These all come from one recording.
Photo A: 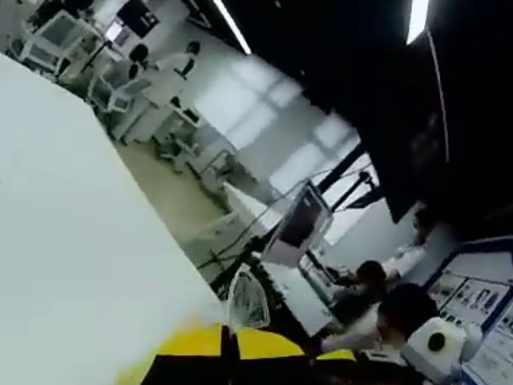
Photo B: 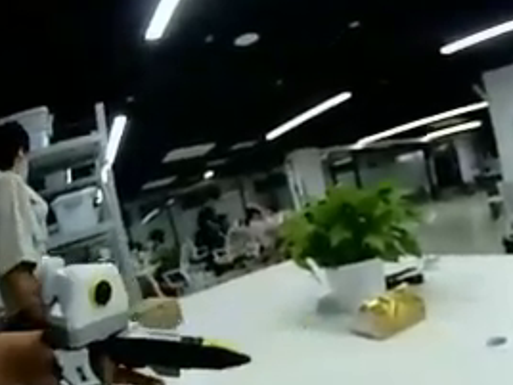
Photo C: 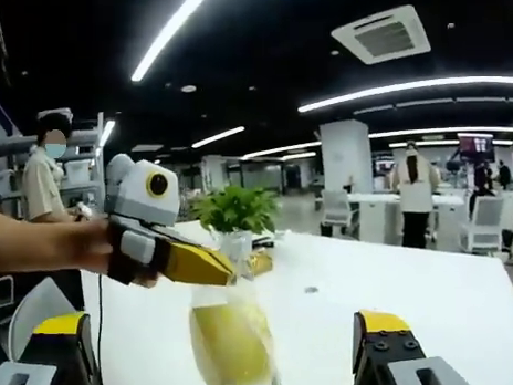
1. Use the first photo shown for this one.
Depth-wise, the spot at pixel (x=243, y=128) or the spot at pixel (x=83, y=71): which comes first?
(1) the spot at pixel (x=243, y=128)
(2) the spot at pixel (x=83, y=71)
(2)
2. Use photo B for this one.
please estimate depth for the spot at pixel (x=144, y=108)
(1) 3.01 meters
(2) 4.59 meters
(2)
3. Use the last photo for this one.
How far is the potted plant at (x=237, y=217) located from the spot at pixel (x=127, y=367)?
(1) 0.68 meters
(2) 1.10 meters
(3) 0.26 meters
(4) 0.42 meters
(1)
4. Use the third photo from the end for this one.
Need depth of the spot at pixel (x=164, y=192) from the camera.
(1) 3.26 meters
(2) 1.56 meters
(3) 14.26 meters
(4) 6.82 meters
(1)
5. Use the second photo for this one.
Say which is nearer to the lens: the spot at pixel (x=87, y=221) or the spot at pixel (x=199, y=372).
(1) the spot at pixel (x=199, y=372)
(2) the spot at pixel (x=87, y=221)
(1)
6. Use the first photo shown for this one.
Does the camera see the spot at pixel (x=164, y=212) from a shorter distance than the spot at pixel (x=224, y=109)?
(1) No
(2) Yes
(2)
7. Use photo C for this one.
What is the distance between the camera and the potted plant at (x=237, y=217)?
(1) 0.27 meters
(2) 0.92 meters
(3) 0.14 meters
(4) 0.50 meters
(2)
